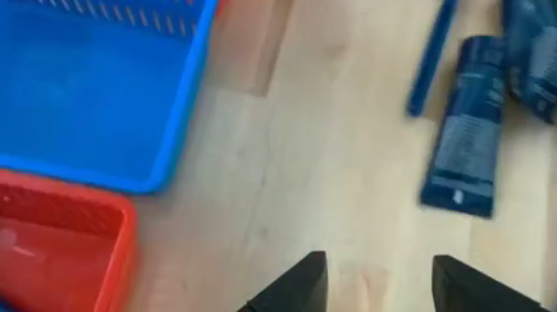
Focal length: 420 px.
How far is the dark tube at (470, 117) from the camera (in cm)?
24.8
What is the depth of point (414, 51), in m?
0.26
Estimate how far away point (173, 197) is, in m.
0.22
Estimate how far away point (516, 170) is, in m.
0.25
